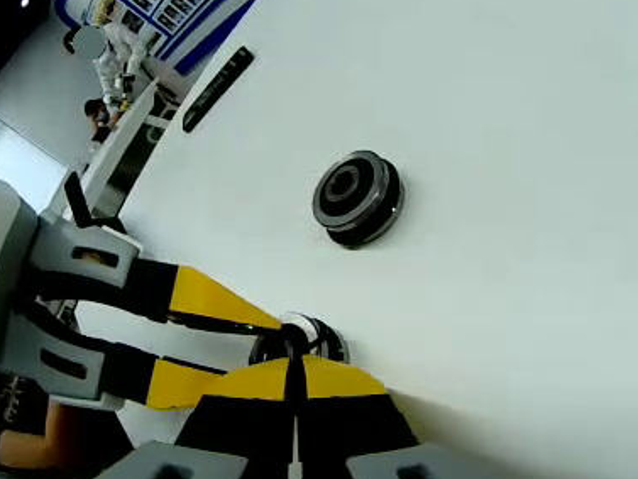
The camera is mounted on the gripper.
### At what distance from the camera does point 577,354 appear? (Unit: centimetres) Roughly is fine. Digits only.
8

### Which object has the greater depth, point 229,185 or point 434,264?
point 229,185

### Camera distance of point 181,175? (Unit: centimetres) Roughly is fine. Digits only.
41

### how much further is point 24,39 than point 503,82 from the cam
(Unit: centimetres) Roughly is fine. Digits only.
251

### What's the as-the-crow-flies distance from point 24,39 to point 181,175? (Unit: centimetres) Roughly is fine. Digits only.
457

### Give me the depth of point 408,271. (Unit: centimetres) Roughly is fine. Digits only.
14

